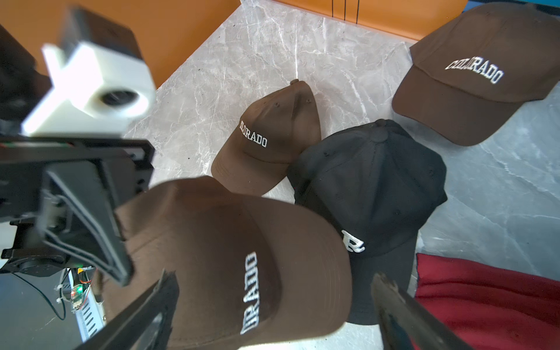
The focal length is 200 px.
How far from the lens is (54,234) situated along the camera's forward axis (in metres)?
0.134

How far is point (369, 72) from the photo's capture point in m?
0.417

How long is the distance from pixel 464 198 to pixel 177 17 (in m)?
0.788

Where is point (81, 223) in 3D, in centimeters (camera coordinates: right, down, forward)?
(-14.0, 3.6, 14.3)

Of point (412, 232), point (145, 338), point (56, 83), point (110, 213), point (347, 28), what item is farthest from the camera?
point (347, 28)

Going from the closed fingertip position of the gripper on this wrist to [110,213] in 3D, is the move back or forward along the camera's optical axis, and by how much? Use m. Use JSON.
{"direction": "forward", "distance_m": 0.033}

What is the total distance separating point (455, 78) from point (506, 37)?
0.064 m

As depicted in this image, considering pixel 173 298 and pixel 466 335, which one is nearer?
pixel 173 298

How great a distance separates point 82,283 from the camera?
397 mm

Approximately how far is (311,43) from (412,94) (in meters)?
0.274

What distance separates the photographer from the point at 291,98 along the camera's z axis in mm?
332

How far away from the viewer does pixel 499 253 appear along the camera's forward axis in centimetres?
26.1

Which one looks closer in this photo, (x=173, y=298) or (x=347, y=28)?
(x=173, y=298)

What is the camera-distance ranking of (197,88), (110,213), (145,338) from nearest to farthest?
(145,338) < (110,213) < (197,88)

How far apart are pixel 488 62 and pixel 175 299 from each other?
45.7 centimetres

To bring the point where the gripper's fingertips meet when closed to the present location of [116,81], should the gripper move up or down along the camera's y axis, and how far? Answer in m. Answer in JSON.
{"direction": "up", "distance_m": 0.096}

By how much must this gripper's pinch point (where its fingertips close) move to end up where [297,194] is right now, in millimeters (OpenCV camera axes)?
(36, -17, 210)

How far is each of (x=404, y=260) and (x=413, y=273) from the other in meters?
0.047

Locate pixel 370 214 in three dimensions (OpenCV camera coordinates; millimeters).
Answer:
(100, 42, 204)

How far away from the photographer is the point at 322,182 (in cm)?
24.3

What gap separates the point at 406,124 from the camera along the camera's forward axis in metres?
0.356

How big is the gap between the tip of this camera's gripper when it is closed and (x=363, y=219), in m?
0.145

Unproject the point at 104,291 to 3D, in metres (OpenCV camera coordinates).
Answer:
(-0.111, 0.074, 0.129)

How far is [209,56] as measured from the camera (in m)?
0.590

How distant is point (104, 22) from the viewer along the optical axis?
0.352ft

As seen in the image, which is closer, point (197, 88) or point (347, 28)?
point (347, 28)

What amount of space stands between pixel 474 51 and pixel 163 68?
0.743 metres
